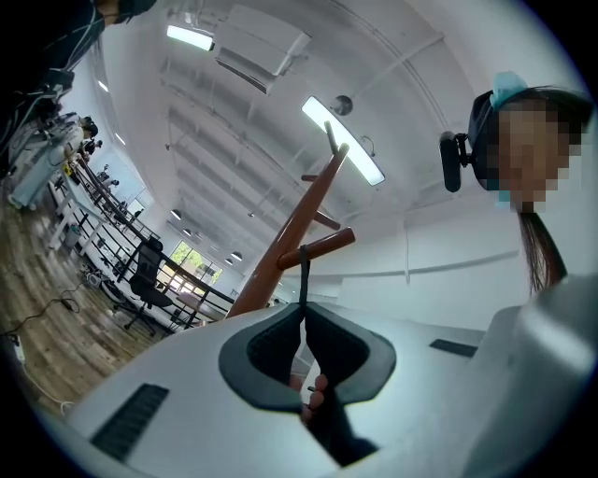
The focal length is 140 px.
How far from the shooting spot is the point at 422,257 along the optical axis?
1.329 meters

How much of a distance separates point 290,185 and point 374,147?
163.9 cm

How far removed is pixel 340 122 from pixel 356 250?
1.850 metres

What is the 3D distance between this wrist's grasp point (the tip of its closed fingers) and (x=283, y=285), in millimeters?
4281

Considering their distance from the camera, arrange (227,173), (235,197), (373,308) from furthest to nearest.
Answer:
(235,197) > (227,173) > (373,308)

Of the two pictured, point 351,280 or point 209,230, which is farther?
point 209,230

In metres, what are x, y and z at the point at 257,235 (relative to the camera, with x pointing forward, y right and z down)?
(4.974, -1.553, -0.050)

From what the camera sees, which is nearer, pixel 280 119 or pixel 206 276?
pixel 280 119

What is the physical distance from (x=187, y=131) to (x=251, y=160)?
1.891 metres

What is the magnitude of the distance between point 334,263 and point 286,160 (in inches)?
80.64

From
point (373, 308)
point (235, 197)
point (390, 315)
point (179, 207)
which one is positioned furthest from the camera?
point (179, 207)

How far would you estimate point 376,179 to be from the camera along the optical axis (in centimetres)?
142.1

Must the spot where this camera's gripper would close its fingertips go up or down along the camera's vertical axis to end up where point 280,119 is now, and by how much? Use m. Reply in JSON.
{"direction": "up", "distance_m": 1.798}

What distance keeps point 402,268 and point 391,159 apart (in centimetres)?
141.2

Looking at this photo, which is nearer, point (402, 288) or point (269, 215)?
point (402, 288)

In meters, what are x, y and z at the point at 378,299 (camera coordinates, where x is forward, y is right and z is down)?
(1.511, 0.959, 0.762)

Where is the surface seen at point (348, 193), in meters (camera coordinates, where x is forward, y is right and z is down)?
(2.380, 0.850, -0.776)

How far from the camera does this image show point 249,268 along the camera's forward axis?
5760 millimetres

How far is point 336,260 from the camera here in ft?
8.122

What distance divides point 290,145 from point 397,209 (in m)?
2.086

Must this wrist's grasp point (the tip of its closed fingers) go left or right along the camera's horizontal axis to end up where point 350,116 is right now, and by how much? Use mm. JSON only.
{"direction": "right", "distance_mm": 591}

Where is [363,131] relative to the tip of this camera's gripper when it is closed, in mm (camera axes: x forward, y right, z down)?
(1294, 773, -1358)

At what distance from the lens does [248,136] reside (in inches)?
83.64

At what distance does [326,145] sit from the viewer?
1.811m

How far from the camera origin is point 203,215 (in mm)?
5001

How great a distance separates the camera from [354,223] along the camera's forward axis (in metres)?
2.706

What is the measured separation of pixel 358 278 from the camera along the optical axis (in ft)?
6.299
